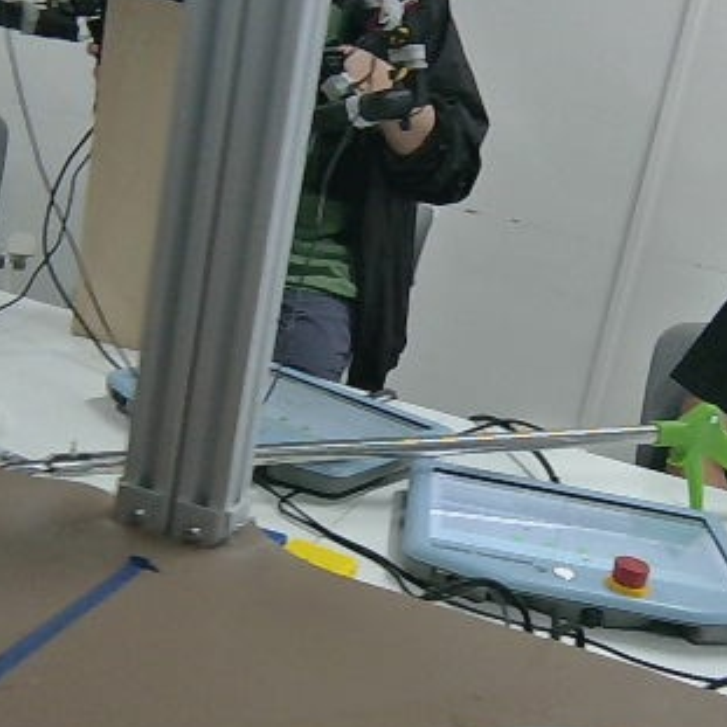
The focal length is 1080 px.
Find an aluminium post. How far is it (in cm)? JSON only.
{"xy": [218, 192], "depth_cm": 53.0}
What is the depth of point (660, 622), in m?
0.83
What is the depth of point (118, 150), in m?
1.22
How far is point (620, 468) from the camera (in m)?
1.20
